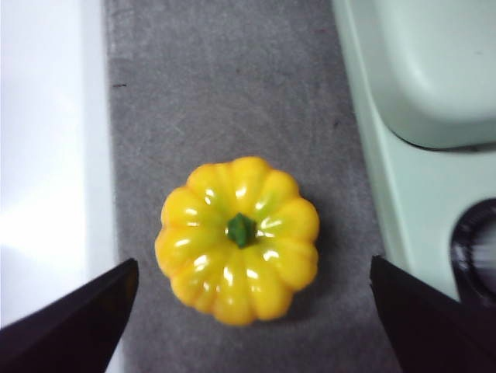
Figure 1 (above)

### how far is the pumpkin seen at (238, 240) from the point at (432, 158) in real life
0.095 m

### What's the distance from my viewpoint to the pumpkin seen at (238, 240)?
0.153 m

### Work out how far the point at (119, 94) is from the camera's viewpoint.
0.232 m

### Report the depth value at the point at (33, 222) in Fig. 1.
0.212 m

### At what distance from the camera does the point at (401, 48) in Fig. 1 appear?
0.141 m

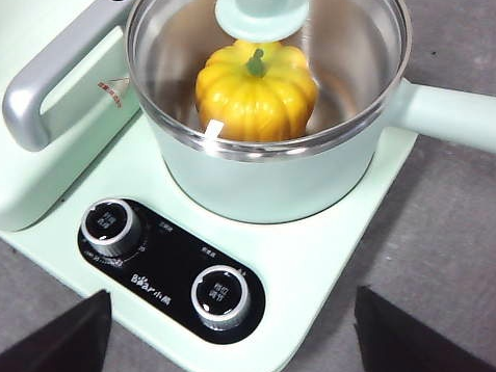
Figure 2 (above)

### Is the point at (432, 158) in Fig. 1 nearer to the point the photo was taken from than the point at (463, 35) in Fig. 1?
no

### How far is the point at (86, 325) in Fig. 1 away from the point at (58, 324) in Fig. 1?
0.012 m

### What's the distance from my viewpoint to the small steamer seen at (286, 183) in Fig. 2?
0.256 m

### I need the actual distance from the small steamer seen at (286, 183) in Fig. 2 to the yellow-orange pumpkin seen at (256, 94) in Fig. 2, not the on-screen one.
0.069 m

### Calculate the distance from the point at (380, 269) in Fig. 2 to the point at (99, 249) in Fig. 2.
0.197 m

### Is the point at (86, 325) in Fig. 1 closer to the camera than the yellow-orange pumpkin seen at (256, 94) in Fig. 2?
yes

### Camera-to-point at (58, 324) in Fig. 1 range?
0.081 m

